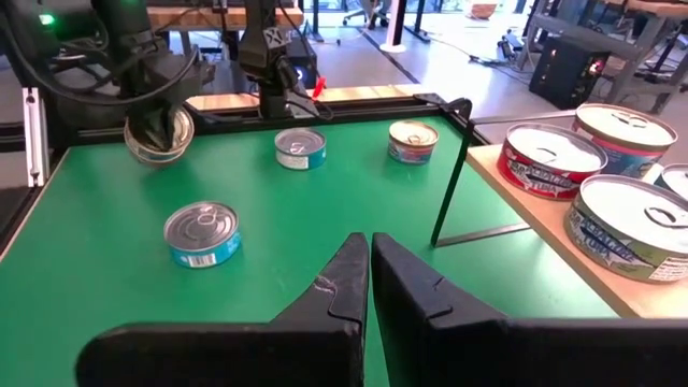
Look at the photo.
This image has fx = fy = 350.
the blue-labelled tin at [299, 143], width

The width of the blue-labelled tin at [299, 143] is 78 millimeters.

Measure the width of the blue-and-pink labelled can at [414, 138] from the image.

The physical width of the blue-and-pink labelled can at [414, 138] comes out to 75 millimeters.

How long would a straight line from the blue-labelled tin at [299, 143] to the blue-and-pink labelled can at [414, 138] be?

The segment joining the blue-labelled tin at [299, 143] and the blue-and-pink labelled can at [414, 138] has a length of 195 millimeters.

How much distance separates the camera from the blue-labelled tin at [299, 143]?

The picture puts the blue-labelled tin at [299, 143] at a depth of 585 millimeters.

